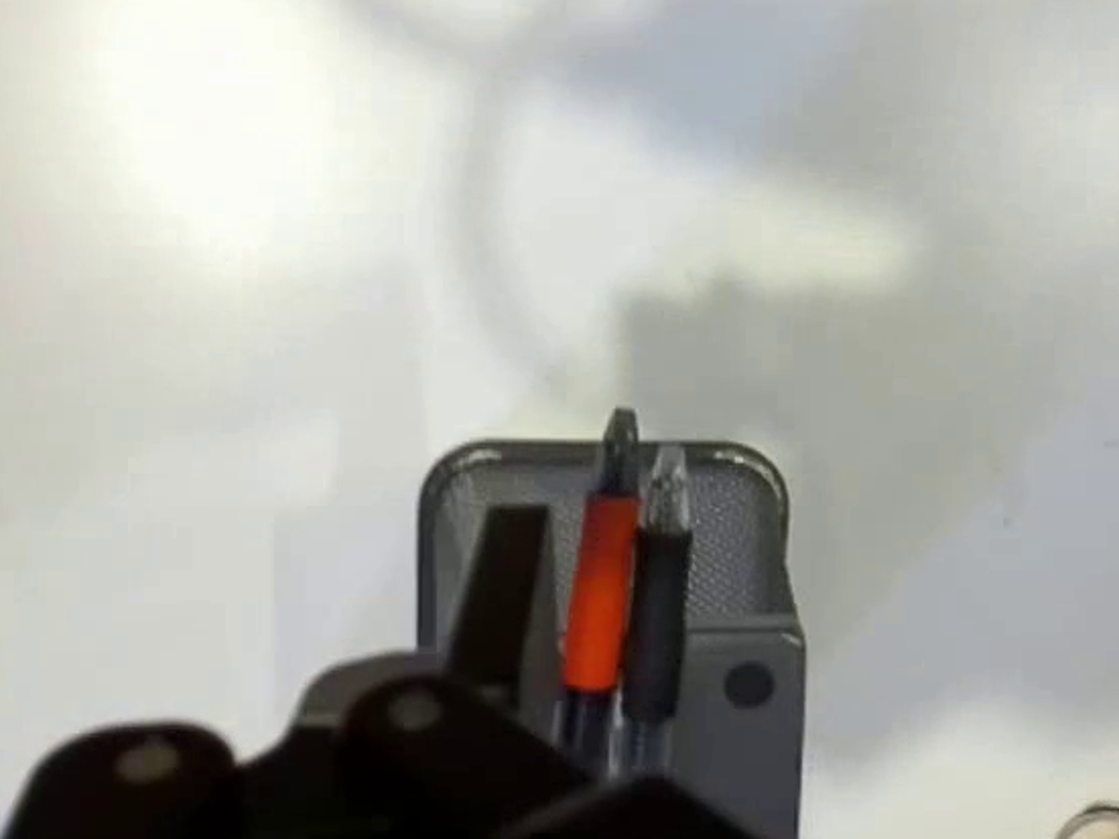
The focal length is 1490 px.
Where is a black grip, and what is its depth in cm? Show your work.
Location: (659, 588)
Opposite edges: (648, 720), (668, 534)
Span in the image = sqrt((668 - 648)^2 + (720 - 534)^2) = 187 px
Actual span ≈ 3.7 cm
Distance = focal length * actual span / span in the image = 1490 * 3.7 / 187 = 29.5 cm
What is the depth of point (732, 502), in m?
0.40
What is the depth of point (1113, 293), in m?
0.41
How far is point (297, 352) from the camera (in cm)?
38.2
